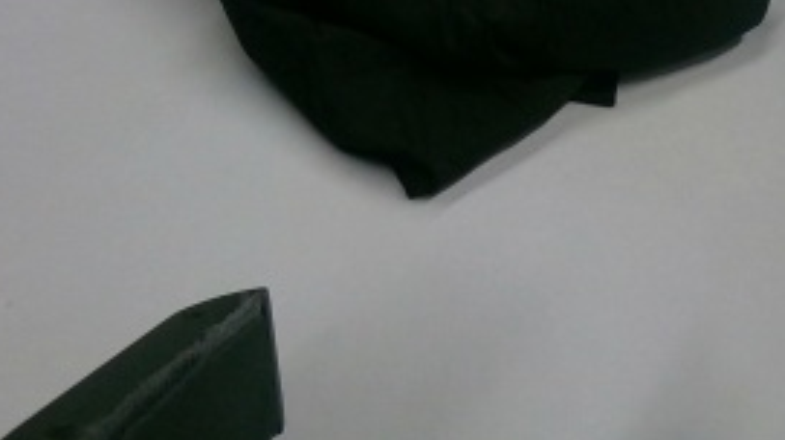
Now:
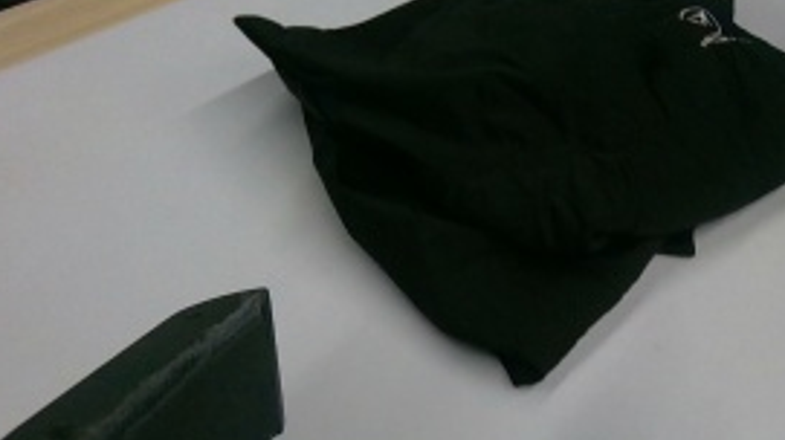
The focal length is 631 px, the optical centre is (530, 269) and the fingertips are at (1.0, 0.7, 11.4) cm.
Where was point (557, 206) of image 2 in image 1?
[462, 15]
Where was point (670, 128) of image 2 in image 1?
out of view
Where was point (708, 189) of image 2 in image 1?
[627, 30]
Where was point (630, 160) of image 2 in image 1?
out of view
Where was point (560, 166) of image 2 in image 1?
out of view
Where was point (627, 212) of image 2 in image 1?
[536, 27]
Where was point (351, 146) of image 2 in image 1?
out of view
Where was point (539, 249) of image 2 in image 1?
[441, 58]
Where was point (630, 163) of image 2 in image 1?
out of view
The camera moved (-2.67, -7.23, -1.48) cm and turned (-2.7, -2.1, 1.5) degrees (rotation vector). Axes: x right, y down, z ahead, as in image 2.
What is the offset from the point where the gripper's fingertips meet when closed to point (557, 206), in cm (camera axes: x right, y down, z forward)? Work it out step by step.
Same point in image 1: (462, 15)
Lens distortion: small
Without the rotation = (462, 15) rotated by (2.7, 2.1, -1.5) degrees = (477, -18)
Disparity in y = -18 - 206 = -224 px
Pixels from centre = -18 - 269 = -287 px
Depth = (focal length · move down - pixels from centre · move ahead) / disparity = (631 · (-7.23) - (-287) · (-1.48)) / (-224) = (-4562.13 - 424.76) / (-224) = -4986.89 / (-224) = 22.3 cm
Right of the camera = (x - centre x) · depth / focal length = (557 - 530) · 22.3 / 631 = 1.0 cm
Down from the camera = (y - centre y) · depth / focal length = (206 - 269) · 22.3 / 631 = -2.2 cm
Offset = (right, down, depth) - fingertips = (1.0, -2.2, 22.3) - (1.0, 0.7, 11.4) = (0.0, -2.9, 10.9) cm
If I closed now, would that point be between the fingertips? no
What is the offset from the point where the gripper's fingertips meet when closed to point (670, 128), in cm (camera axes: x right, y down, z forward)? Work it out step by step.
Same point in image 1: out of view, so can't triangulate
Estimated depth ≈ 25.1 cm
Right of the camera = (x - centre x) · depth / focal length = (670 - 530) · 25.1 / 631 = 5.6 cm
Down from the camera = (y - centre y) · depth / focal length = (128 - 269) · 25.1 / 631 = -5.6 cm
Offset = (right, down, depth) - fingertips = (5.6, -5.6, 25.1) - (1.0, 0.7, 11.4) = (4.6, -6.3, 13.7) cm
If I closed now, would that point be between the fingertips? no
